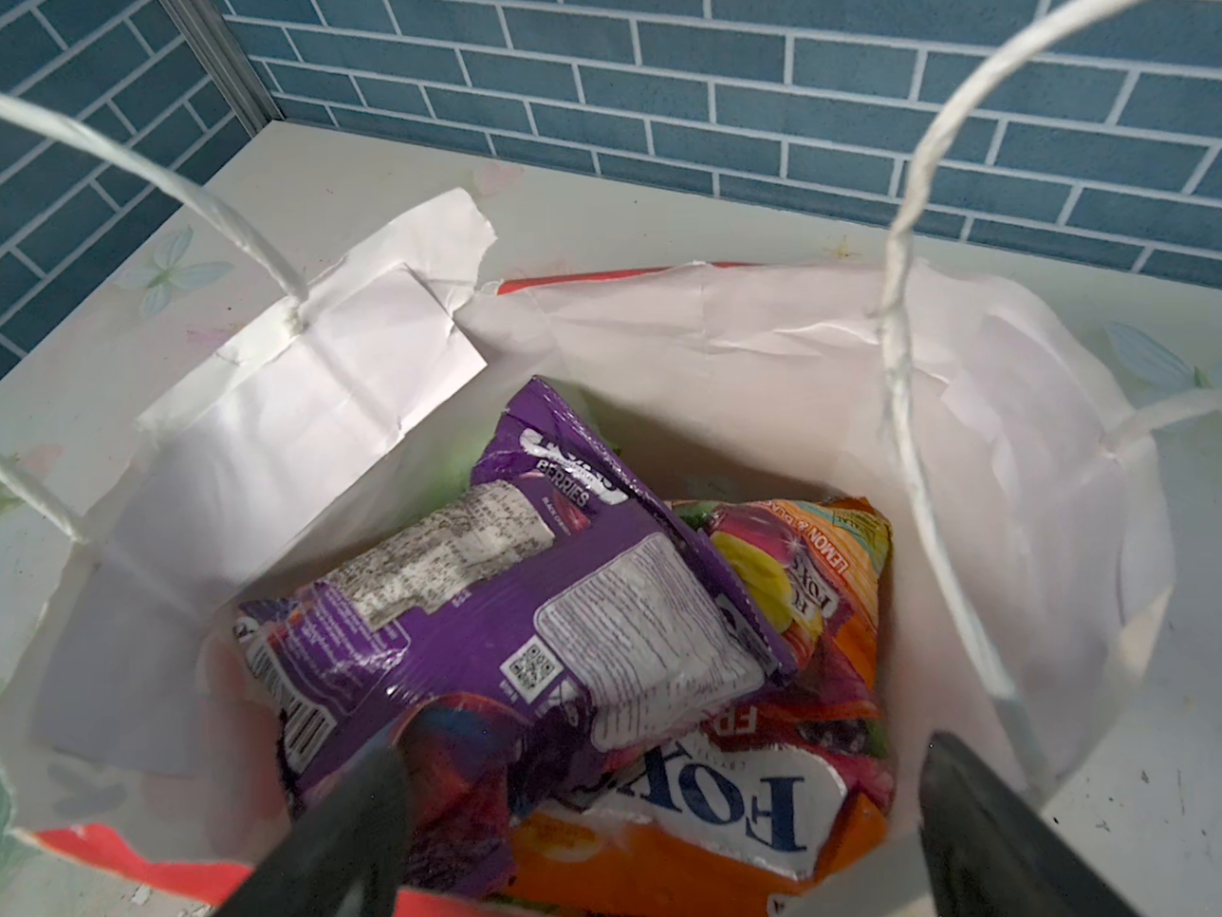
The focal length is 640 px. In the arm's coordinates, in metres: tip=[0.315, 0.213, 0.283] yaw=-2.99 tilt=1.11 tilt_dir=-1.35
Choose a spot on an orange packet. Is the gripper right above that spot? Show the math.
Orange packet: at (711, 844)
Going straight down, the gripper lands at: (694, 840)
Error right in the picture ≈ 0.005 m
Error up in the picture ≈ -0.001 m
Picture right, in the arm's axes = (cos(yaw), sin(yaw)) = (cos(-2.99), sin(-2.99)) = (-0.989, -0.151)
Picture up, in the arm's axes = (-sin(yaw), cos(yaw)) = (0.151, -0.989)
Move = error right × picture right + error up × picture up = 0.005 × (-0.989, -0.151) + (-0.001) × (0.151, -0.989) = (-0.005, 0.000) m
Goal = tip + move = (0.315, 0.213) + (-0.005, 0.000) = (0.310, 0.213) m
Distance to move = √((-0.005)² + 0.000²) = 0.005 m
Lined up (within 0.02 m)? 0.005 < 0.02, so yes
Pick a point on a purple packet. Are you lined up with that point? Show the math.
Purple packet: at (514, 627)
Going straight down, the gripper lands at: (694, 840)
Error right in the picture ≈ -0.042 m
Error up in the picture ≈ 0.042 m
Picture right, in the arm's axes = (cos(yaw), sin(yaw)) = (cos(-2.99), sin(-2.99)) = (-0.989, -0.151)
Picture up, in the arm's axes = (-sin(yaw), cos(yaw)) = (0.151, -0.989)
Move = error right × picture right + error up × picture up = -0.042 × (-0.989, -0.151) + 0.042 × (0.151, -0.989) = (0.048, -0.035) m
Goal = tip + move = (0.315, 0.213) + (0.048, -0.035) = (0.363, 0.178) m
Distance to move = √(0.048² + (-0.035)²) = 0.059 m
Lined up (within 0.02 m)? 0.059 ≥ 0.02, so no
